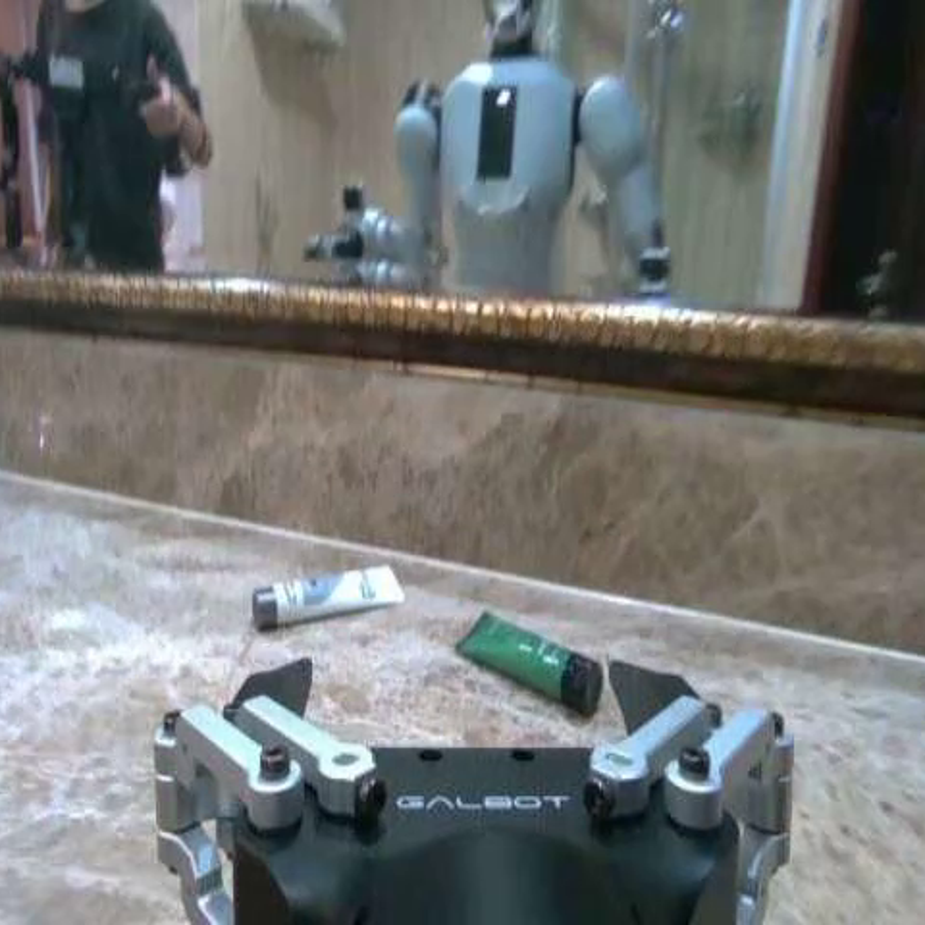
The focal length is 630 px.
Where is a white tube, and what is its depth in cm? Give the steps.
Position in the image: (324, 596)
Edge pixels: (252, 611), (398, 582)
Size in the image = √((398 - 252)² + (611 - 582)²) = 149 px
Actual size ≈ 10.9 cm
Distance = focal length × actual size / size in the image = 630 × 10.9 / 149 = 46.1 cm
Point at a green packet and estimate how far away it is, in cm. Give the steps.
Position in the image: (528, 660)
Edge pixels: (469, 634), (599, 693)
Size in the image = √((599 - 469)² + (693 - 634)²) = 143 px
Actual size ≈ 9.0 cm
Distance = focal length × actual size / size in the image = 630 × 9.0 / 143 = 39.7 cm
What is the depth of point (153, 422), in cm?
61.3
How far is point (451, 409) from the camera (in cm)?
50.8
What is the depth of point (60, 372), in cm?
64.6
